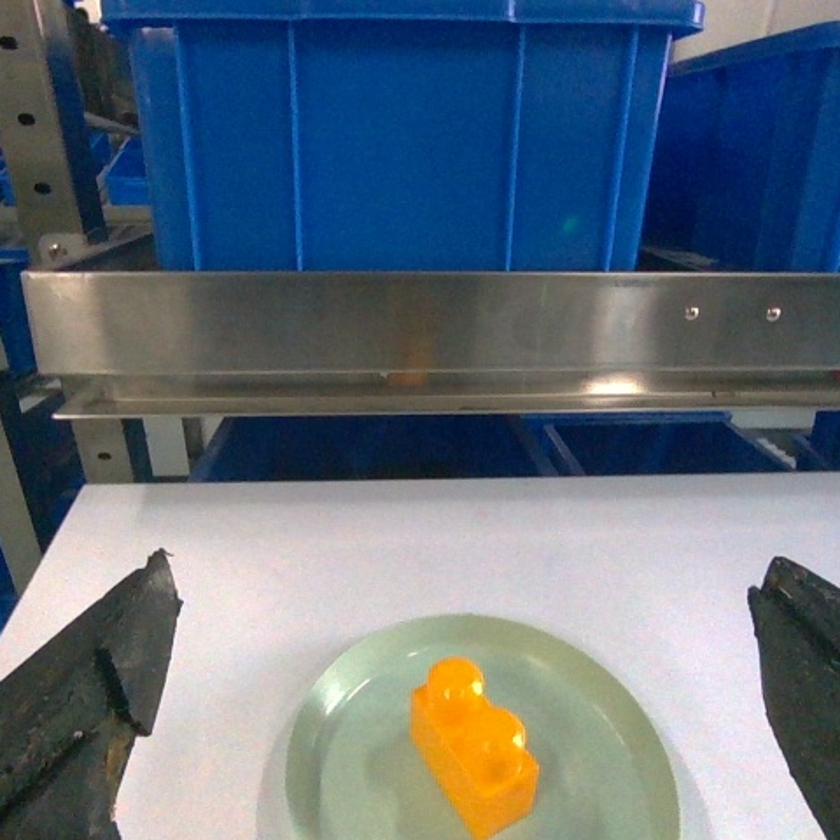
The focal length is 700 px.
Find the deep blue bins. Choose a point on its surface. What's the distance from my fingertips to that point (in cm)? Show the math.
Where the fingertips would meet: pixel (453, 594), depth ≈ 10.0 cm
Deep blue bins: pixel (401, 142), depth ≈ 42.5 cm
Ahead = object depth - fingertip depth = 42.5 - 10.0 = 32.5 cm
Right of the fingertips ≈ -0.3 cm
Down from the fingertips ≈ -20.1 cm
Distance = √(ahead² + right² + down²) = √(32.5² + (-0.3)² + (-20.1)²) = 38.2 cm
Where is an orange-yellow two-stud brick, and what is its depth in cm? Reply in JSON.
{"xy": [475, 744], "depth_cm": 30.3}
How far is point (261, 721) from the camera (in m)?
0.367
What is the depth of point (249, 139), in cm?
42.1
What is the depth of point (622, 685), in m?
0.366
